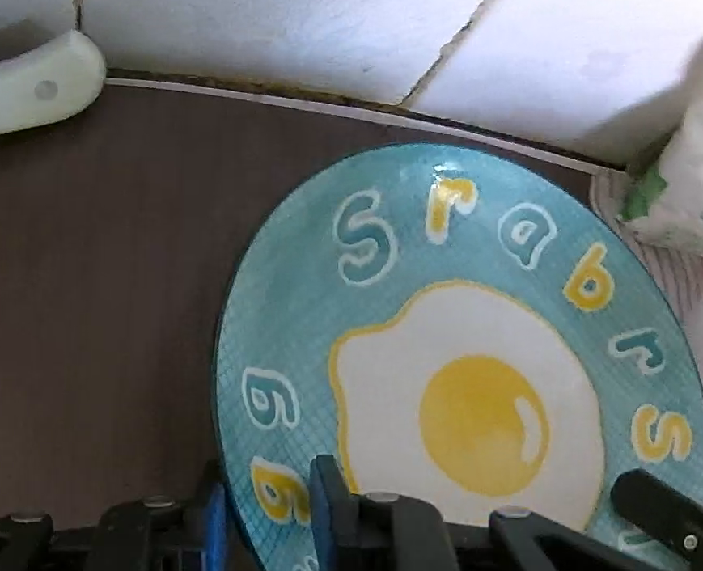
**Question:** Give me the depth of the spot at pixel column 455, row 285.
**Answer:** 21.2 cm

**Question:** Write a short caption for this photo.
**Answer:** A teal plate decorated with a fried egg and raised letters sits on a dark brown surface by a tiled wall.

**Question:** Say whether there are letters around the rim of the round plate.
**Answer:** Yes, there are letters.

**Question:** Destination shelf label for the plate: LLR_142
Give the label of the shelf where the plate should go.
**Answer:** LLR_142

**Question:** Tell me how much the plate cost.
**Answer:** I can't tell the plate's price from a photo.

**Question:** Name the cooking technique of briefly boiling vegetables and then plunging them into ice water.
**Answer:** Blanching

